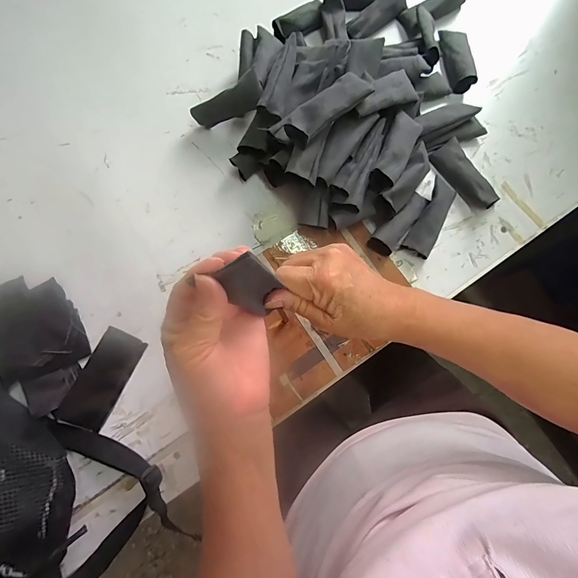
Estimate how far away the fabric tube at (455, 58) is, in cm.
49.2
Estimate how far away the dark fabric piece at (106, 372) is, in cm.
41.1
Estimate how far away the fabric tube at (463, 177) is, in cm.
45.4
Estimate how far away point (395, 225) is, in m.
0.42
